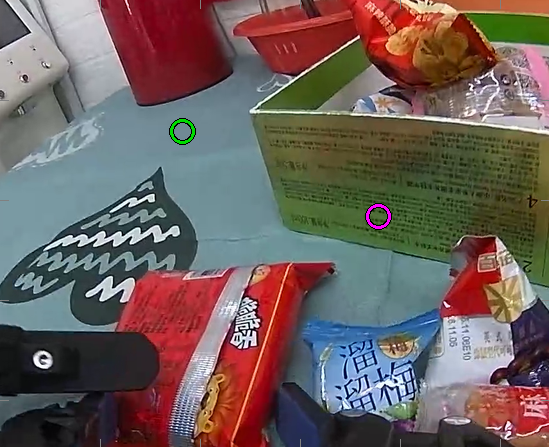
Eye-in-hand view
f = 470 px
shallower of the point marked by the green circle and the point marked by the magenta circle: the point marked by the magenta circle
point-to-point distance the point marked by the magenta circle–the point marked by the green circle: 28 centimetres
